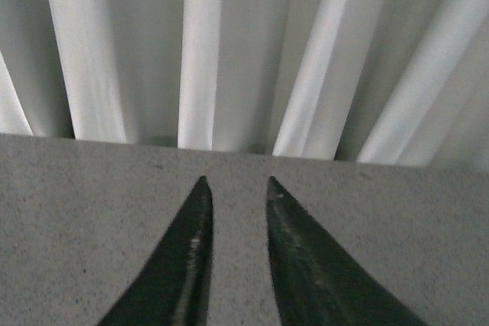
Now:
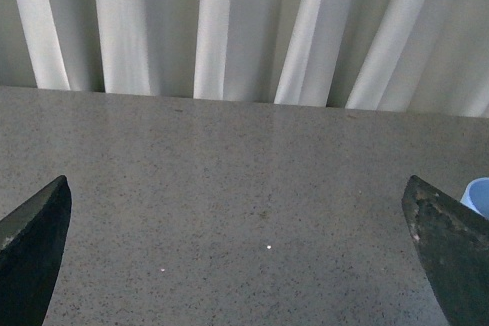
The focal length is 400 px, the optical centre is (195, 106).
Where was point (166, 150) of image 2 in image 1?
[139, 227]
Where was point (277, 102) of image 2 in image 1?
[276, 154]
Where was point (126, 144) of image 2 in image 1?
[91, 217]
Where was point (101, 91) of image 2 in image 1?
[69, 137]
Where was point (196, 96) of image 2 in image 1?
[181, 145]
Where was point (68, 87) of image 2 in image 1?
[30, 132]
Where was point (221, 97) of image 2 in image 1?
[210, 147]
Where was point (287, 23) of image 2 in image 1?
[290, 66]
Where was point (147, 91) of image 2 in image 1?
[123, 139]
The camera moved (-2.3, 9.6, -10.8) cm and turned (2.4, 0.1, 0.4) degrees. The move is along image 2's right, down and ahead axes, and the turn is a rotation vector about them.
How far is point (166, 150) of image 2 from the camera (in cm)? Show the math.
Same point in image 1: (139, 227)
Lens distortion: small
With the camera's turn undone = (139, 227) rotated by (-2.4, -0.1, -0.4) degrees = (138, 246)
Parallax in y = 246 - 150 = 96 px
Pixels from centre = 246 - 106 = 140 px
Depth = (focal length * move down - pixels from centre * move ahead) / parallax = (400 * 9.6 - 140 * (-10.8)) / 96 = (3840 - (-1512)) / 96 = 5352 / 96 = 55.8 cm
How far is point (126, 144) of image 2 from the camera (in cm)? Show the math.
Same point in image 1: (91, 217)
Lens distortion: small
With the camera's turn undone = (91, 217) rotated by (-2.4, -0.1, -0.4) degrees = (90, 236)
Parallax in y = 236 - 144 = 92 px
Pixels from centre = 236 - 106 = 130 px
Depth = (focal length * move down - pixels from centre * move ahead) / parallax = (400 * 9.6 - 130 * (-10.8)) / 92 = (3840 - (-1404)) / 92 = 5244 / 92 = 57.0 cm
